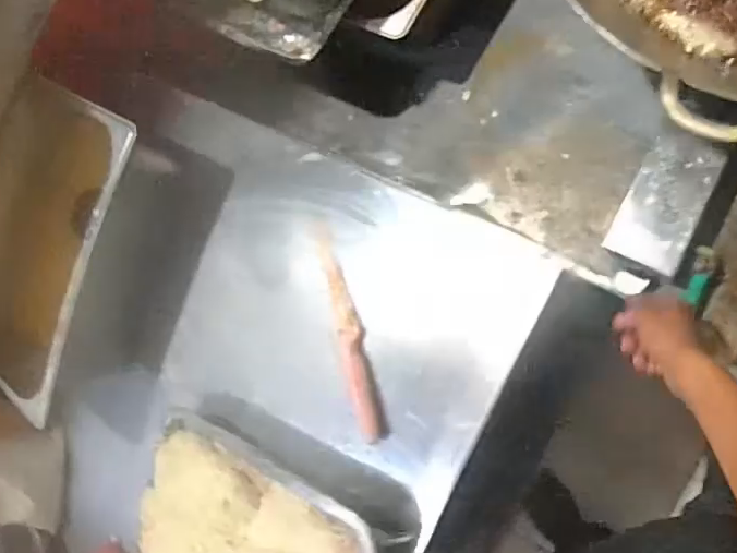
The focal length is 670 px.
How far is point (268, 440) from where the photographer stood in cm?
69.3

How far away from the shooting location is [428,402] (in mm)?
619

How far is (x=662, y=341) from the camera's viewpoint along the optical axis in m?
0.548

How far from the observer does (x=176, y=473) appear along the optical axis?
0.663 metres

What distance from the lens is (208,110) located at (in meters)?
0.805

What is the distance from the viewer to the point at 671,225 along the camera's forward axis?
659 millimetres
